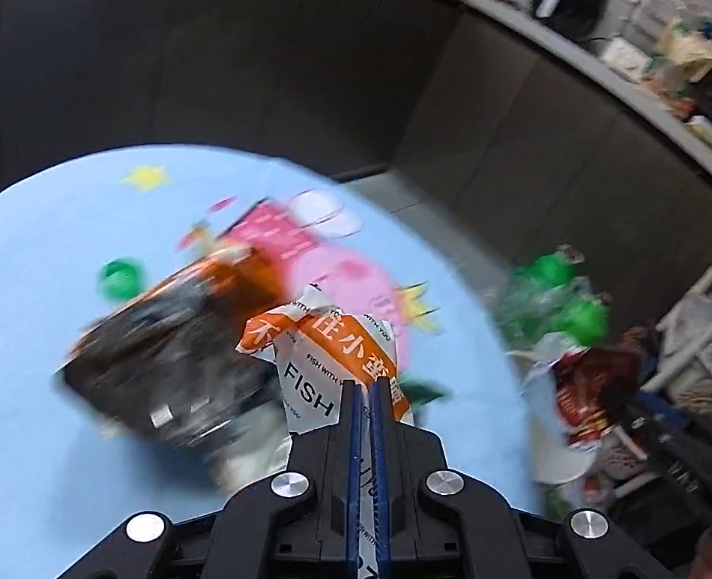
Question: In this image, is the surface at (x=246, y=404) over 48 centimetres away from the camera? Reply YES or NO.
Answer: NO

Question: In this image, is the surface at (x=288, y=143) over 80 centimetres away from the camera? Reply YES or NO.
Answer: YES

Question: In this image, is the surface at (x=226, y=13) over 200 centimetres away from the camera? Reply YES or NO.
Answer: NO

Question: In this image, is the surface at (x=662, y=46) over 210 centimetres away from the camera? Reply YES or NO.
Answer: NO

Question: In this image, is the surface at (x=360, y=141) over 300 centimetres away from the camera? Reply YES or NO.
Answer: NO

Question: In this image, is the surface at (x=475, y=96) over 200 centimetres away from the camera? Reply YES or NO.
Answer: NO

